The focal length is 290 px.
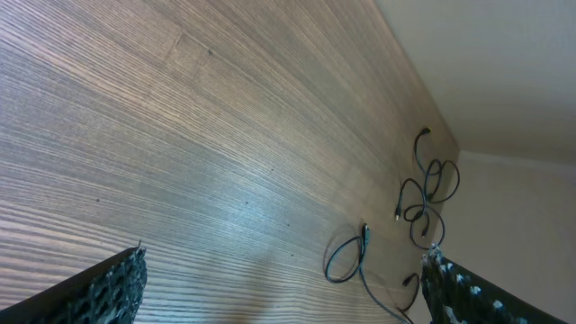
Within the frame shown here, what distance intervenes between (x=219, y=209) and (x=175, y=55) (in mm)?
194

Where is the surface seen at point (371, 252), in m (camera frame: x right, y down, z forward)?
(0.193, 0.209, 0.680)

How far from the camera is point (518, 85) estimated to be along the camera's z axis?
596 millimetres

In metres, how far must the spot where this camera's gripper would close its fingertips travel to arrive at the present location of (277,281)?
0.42

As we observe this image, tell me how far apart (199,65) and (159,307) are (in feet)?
0.96

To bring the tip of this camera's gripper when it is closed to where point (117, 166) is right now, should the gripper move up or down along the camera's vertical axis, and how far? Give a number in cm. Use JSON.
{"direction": "up", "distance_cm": 3.0}

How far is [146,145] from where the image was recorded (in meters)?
0.31

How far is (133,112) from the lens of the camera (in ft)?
0.98

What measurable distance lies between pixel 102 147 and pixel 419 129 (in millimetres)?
697

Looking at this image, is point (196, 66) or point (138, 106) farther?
point (196, 66)

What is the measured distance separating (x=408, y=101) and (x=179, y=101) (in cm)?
54.0

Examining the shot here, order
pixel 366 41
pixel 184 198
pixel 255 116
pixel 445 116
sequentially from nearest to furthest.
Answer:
pixel 184 198 < pixel 255 116 < pixel 366 41 < pixel 445 116

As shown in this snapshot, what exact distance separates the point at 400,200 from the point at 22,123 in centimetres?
71.7

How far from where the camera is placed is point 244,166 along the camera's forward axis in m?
0.40

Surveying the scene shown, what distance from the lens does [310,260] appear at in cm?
53.2

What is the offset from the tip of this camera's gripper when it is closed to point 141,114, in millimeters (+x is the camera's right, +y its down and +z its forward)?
(-153, -84, 209)

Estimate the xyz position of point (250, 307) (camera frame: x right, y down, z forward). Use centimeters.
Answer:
(-5.9, 22.5, 45.3)

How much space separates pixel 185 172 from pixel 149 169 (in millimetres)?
41

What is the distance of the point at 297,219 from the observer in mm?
491

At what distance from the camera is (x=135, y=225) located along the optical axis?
31.8 cm

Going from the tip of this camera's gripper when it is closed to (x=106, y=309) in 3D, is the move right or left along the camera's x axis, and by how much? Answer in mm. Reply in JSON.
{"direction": "left", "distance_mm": 49}

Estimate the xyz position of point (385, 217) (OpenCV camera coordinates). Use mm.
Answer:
(233, 131, 700)

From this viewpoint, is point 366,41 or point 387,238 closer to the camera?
point 366,41

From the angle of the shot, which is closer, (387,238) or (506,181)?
(387,238)

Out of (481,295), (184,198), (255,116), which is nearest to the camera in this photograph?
(481,295)

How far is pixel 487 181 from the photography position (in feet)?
2.94

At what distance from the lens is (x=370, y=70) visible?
0.56 metres
